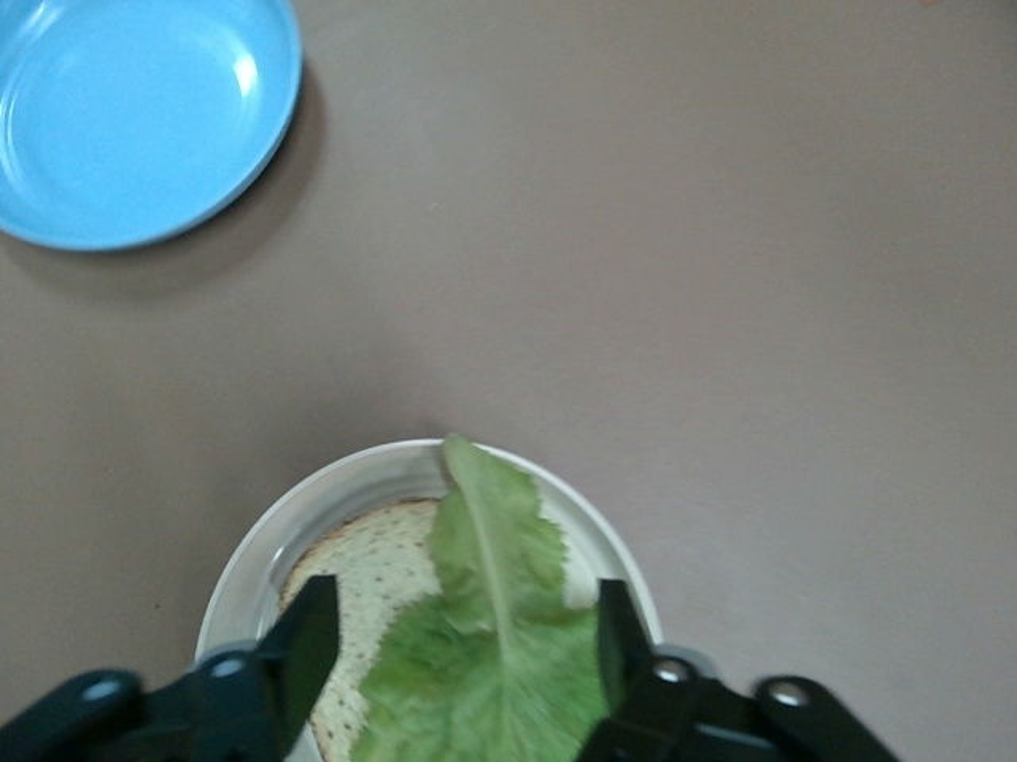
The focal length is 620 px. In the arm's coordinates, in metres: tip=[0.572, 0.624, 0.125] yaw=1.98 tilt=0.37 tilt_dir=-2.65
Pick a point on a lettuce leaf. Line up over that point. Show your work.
Lettuce leaf: pixel (496, 627)
Spot straight below the gripper: (492, 583)
Offset right in the image ≈ 0.001 m
Offset up in the image ≈ -0.017 m
Image right, in the arm's axes = (cos(yaw), sin(yaw)) = (cos(1.98), sin(1.98)) = (-0.398, 0.917)
Image up, in the arm's axes = (-sin(yaw), cos(yaw)) = (-0.917, -0.398)
Move = offset right × image right + offset up × image up = 0.001 × (-0.398, 0.917) + (-0.017) × (-0.917, -0.398) = (0.015, 0.008) m
Target = tip + move = (0.572, 0.624) + (0.015, 0.008) = (0.587, 0.632) m
Distance to move = √(0.015² + 0.008²) = 0.017 m
Lined up before moving (within 0.02 m)? 0.017 < 0.02, so yes
